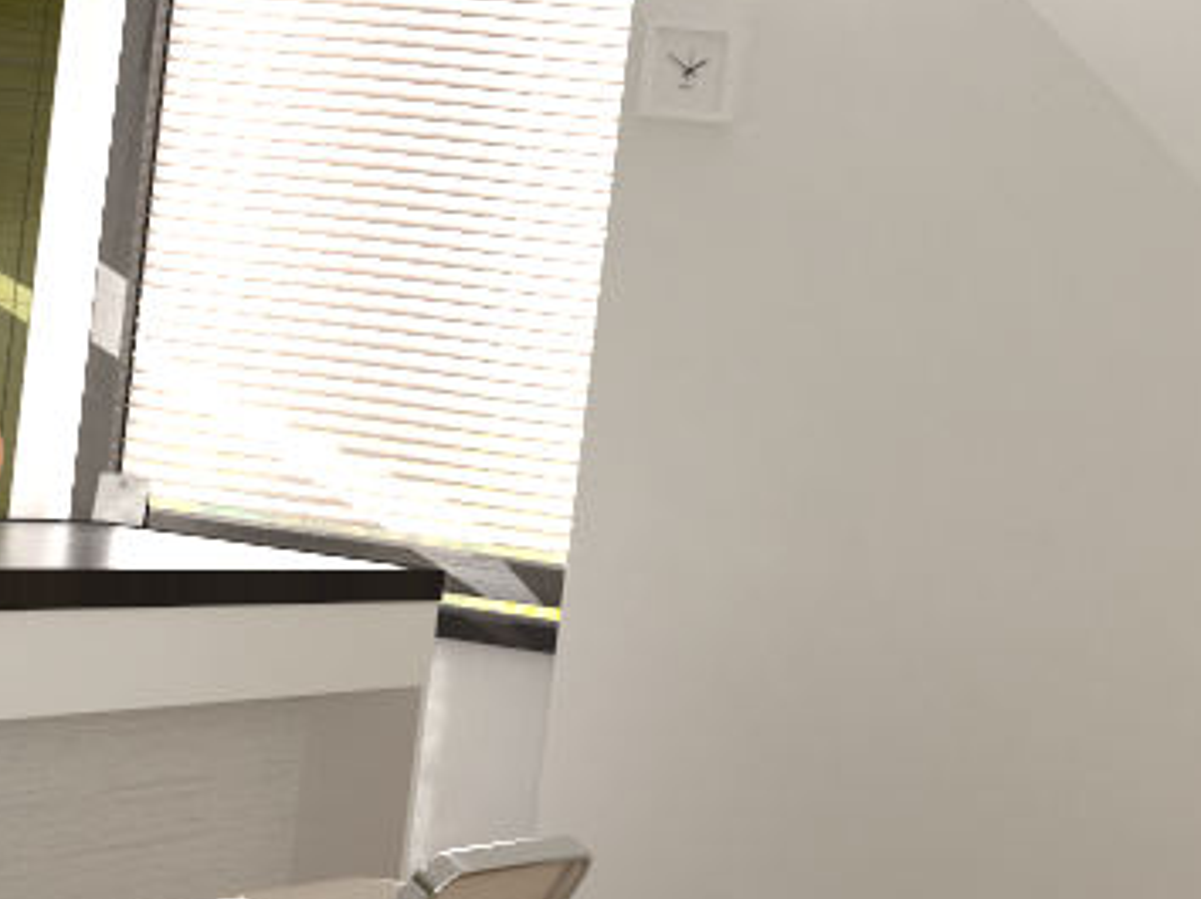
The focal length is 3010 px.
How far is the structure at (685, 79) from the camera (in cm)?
541.9
